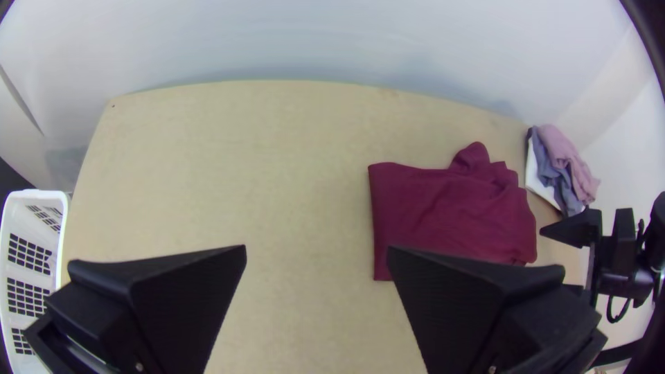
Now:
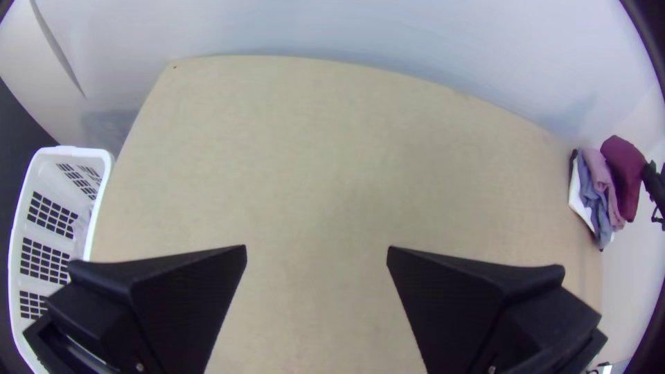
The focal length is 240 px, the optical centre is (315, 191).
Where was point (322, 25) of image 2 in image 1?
[236, 47]
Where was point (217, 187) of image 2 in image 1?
[149, 217]
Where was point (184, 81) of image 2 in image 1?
[121, 119]
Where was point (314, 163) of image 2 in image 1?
[228, 186]
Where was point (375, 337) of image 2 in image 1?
[301, 345]
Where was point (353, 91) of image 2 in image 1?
[268, 108]
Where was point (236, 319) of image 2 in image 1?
hidden
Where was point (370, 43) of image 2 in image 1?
[286, 55]
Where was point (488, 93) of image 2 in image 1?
[423, 85]
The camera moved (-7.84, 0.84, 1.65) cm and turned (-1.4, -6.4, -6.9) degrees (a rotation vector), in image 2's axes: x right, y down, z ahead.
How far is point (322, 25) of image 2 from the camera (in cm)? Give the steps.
Match in image 1: (236, 47)
Lens distortion: too large to triangulate
Depth by eye ≈ 33.4 cm
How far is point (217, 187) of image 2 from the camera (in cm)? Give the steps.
Match in image 1: (149, 217)
Lens distortion: too large to triangulate
Depth by eye ≈ 27.9 cm
